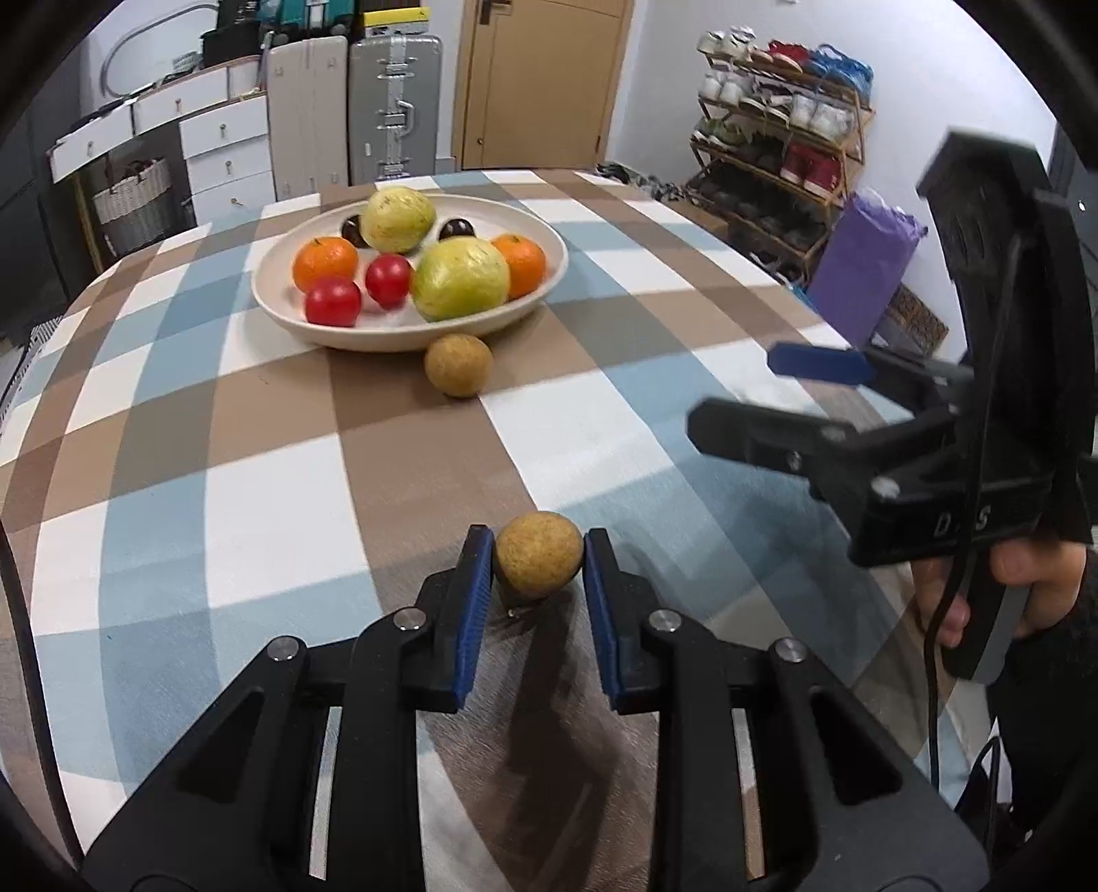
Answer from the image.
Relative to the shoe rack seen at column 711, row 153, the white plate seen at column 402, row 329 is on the left in the image.
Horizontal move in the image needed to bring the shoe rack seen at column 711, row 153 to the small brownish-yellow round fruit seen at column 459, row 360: left.
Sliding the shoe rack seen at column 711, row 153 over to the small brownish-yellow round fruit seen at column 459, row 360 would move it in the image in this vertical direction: down.
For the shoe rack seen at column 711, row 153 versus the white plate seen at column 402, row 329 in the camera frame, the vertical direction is up.
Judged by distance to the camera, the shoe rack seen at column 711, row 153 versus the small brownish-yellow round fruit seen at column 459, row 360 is farther.
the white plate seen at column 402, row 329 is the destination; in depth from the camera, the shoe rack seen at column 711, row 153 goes closer
